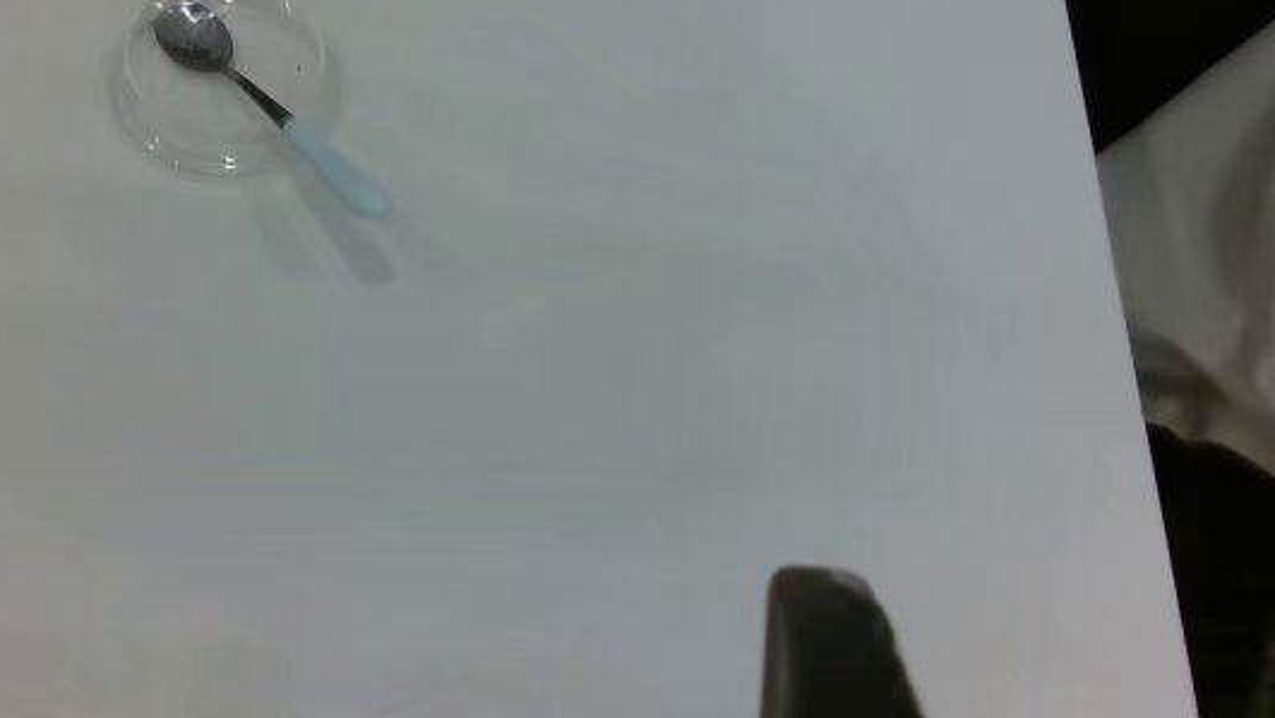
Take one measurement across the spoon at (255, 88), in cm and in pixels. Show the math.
Actual size ≈ 11.7 cm
Endpoints: (164, 12), (391, 201)
Size in pixels = √((391 - 164)² + (201 - 12)²) = 295 px
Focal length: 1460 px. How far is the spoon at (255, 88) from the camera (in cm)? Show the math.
Distance = focal length · actual size / size in pixels = 1460 · 11.7 / 295 = 57.9 cm
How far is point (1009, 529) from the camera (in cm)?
49.9
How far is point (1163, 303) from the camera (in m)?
0.714
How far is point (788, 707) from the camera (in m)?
0.100
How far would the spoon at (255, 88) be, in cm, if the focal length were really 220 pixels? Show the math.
Distance = focal length · actual size / size in pixels = 220 · 11.7 / 295 = 8.7 cm
